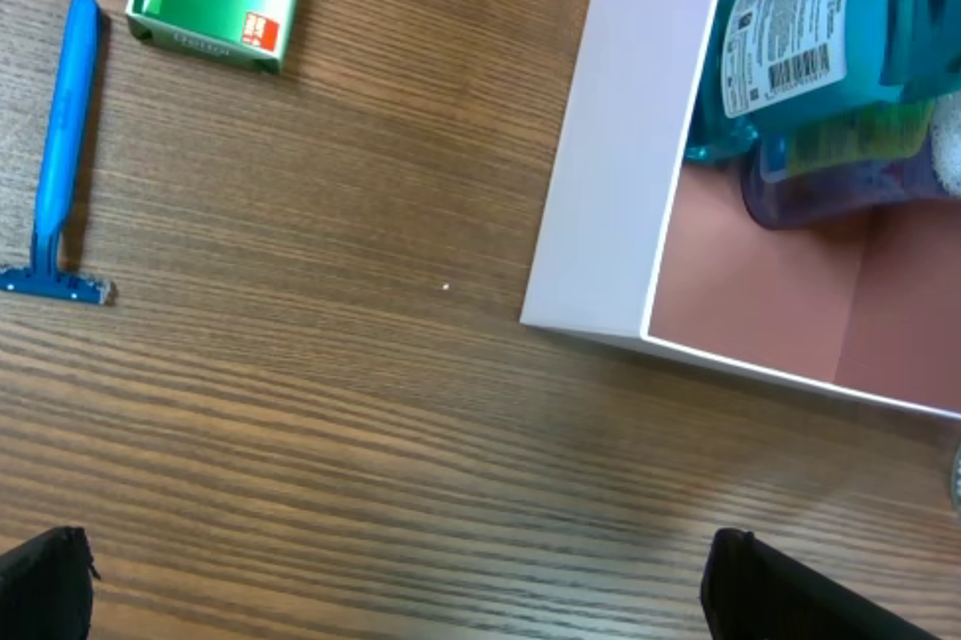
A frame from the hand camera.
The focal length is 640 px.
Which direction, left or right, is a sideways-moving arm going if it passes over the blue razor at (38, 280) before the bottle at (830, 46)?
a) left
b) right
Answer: b) right
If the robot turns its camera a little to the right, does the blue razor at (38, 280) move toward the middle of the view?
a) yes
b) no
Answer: b) no
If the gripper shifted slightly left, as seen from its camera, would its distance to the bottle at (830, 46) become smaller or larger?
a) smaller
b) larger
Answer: b) larger
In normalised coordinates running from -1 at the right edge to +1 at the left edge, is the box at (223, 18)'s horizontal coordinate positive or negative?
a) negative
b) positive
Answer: b) positive
